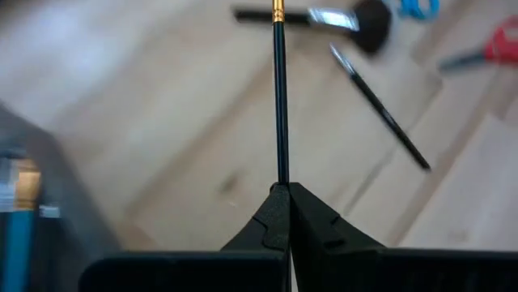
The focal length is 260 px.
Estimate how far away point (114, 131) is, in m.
0.214
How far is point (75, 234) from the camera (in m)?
0.190
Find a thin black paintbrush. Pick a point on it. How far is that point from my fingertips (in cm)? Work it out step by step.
Where the fingertips would meet: pixel (285, 194), depth ≈ 11.0 cm
Thin black paintbrush: pixel (344, 62), depth ≈ 23.9 cm
Ahead = object depth − fingertip depth = 23.9 − 11.0 = 12.9 cm
Right of the fingertips ≈ 6.6 cm
Down from the fingertips ≈ -9.8 cm
Total distance = √(ahead² + right² + down²) = √(12.9² + 6.6² + (-9.8)²) = 17.5 cm
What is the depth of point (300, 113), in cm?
22.4
